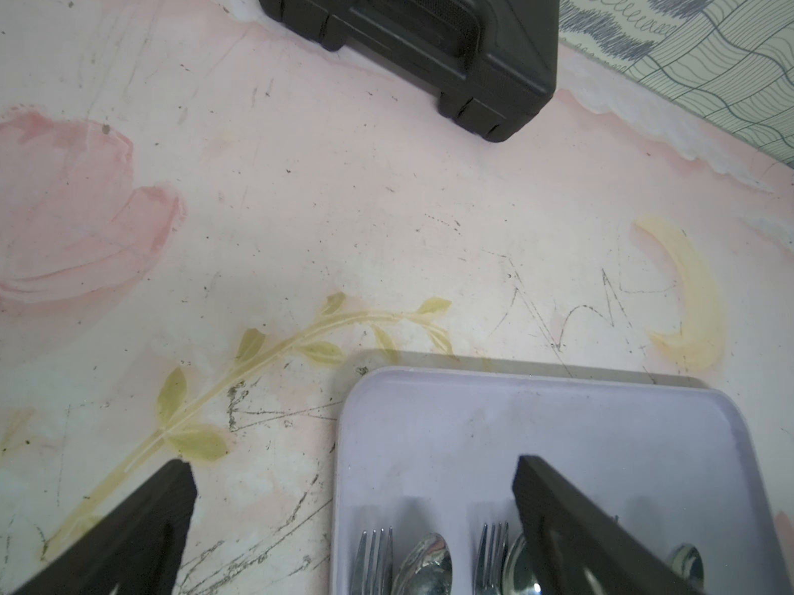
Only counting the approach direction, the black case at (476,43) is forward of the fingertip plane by 236 millimetres.
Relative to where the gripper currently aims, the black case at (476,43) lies 89 millimetres to the right and 125 millimetres up.
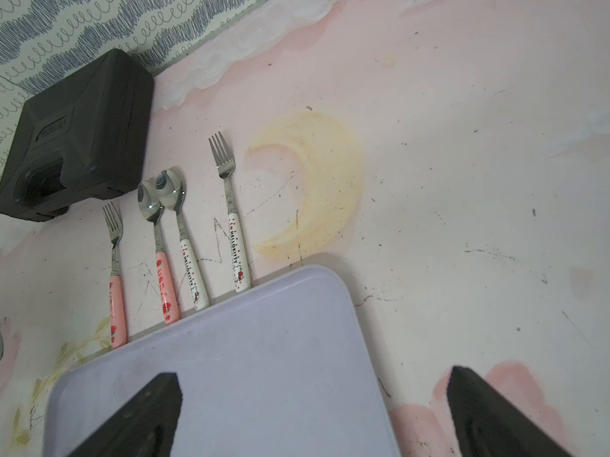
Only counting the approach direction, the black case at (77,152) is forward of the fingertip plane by 300 millimetres.
